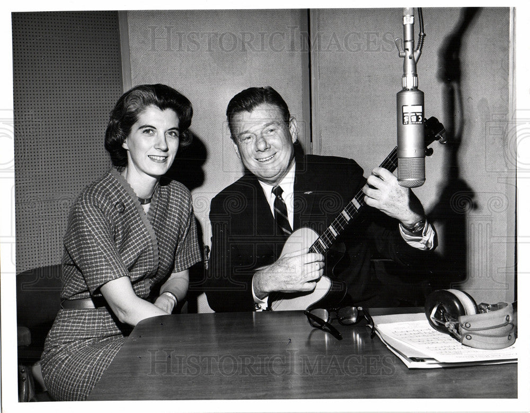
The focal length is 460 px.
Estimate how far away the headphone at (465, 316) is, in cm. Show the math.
Opposite edges: (424, 308), (516, 332)
Real size parallel to the image plane ≈ 23.7 cm
Apparent size = √((516 − 424)² + (332 − 308)²) = 95 px
Distance from the camera = focal length × real size ÷ apparent size = 460 × 23.7 ÷ 95 = 114.8 cm
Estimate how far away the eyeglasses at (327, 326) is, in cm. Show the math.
Opposite edges: (309, 324), (373, 320)
Real size parallel to the image plane ≈ 19.0 cm
Apparent size = √((373 − 309)² + (324 − 320)²) = 64 px
Distance from the camera = focal length × real size ÷ apparent size = 460 × 19.0 ÷ 64 = 136.6 cm
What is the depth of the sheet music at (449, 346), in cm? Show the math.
Opposite edges: (376, 328), (517, 357)
Real size parallel to the image plane ≈ 36.5 cm
Apparent size = √((517 − 376)² + (357 − 328)²) = 144 px
Distance from the camera = focal length × real size ÷ apparent size = 460 × 36.5 ÷ 144 = 116.6 cm
